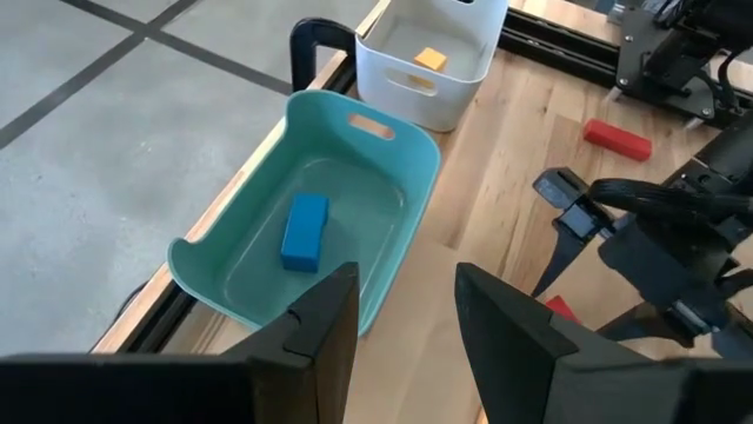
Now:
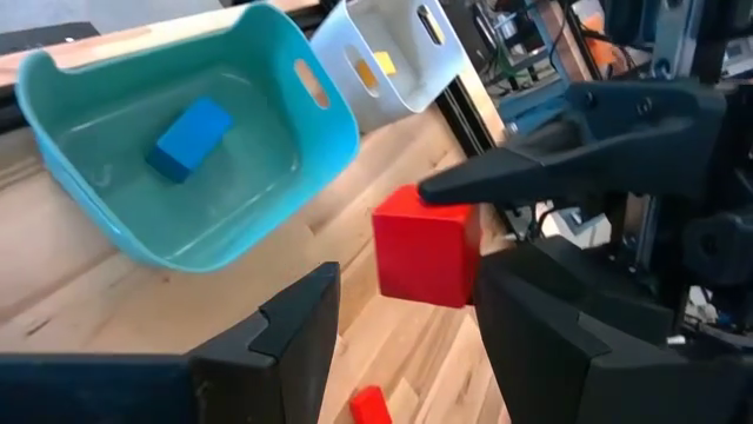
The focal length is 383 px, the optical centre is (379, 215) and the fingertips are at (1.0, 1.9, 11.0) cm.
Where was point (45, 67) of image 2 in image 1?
[182, 250]
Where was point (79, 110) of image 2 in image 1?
[223, 263]
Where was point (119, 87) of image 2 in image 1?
[239, 228]
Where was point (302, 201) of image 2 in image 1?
[415, 225]
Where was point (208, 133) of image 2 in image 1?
[315, 220]
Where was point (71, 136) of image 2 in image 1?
[229, 284]
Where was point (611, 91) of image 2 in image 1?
out of view
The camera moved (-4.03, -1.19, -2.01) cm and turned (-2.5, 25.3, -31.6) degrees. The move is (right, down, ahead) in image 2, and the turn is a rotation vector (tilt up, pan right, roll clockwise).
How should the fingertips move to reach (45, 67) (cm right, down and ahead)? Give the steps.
Same point in image 1: (182, 250)
Lens distortion: small
Corrected for the turn = (182, 250) rotated by (2.5, -25.3, 31.6) degrees = (-87, 28)
Disparity in x = -87 − 45 = -132 px
Pixels from centre = -87 − 379 = -466 px
Depth = (focal length × move right − pixels from centre × move ahead) / disparity = (383 × (-4.03) − (-466) × (-2.01)) / (-132) = (-1543.49 − 936.66) / (-132) = -2480.15 / (-132) = 18.8 cm
Right of the camera ≈ -16.6 cm
Down from the camera ≈ -7.4 cm
From the fingertips = (right, down, depth) − fingertips = (-16.6, -7.4, 18.8) − (1.0, 1.9, 11.0) = (-17.6, -9.3, 7.8) cm
Between the fingers? no
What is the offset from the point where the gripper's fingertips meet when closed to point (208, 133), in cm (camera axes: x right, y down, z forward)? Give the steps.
Same point in image 1: (315, 220)
Lens distortion: small
Corrected for the turn = (315, 220) rotated by (2.5, -25.3, 31.6) degrees = (137, 110)
Disparity in x = 137 − 208 = -71 px
Pixels from centre = 137 − 379 = -242 px
Depth = (focal length × move right − pixels from centre × move ahead) / disparity = (383 × (-4.03) − (-242) × (-2.01)) / (-71) = (-1543.49 − 486.42) / (-71) = -2029.91 / (-71) = 28.6 cm
Right of the camera = (x − centre x) × depth / focal length = (208 − 379) × 28.6 / 383 = -12.8 cm
Down from the camera = (y − centre y) × depth / focal length = (133 − 215) × 28.6 / 383 = -6.1 cm
From the fingertips = (right, down, depth) − fingertips = (-12.8, -6.1, 28.6) − (1.0, 1.9, 11.0) = (-13.8, -8.0, 17.6) cm
Between the fingers? no
